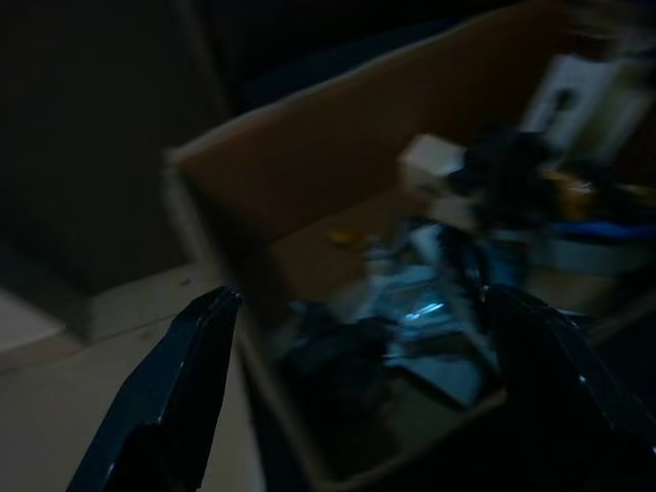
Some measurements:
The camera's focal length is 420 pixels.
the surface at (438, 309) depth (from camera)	0.440 metres
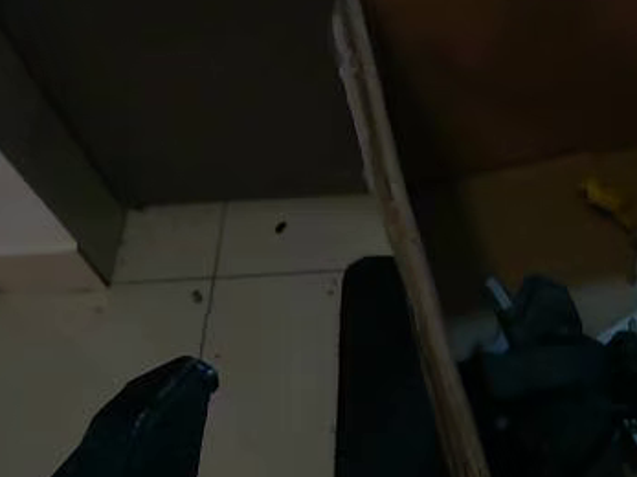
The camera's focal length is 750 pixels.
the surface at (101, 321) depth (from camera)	1.040 metres
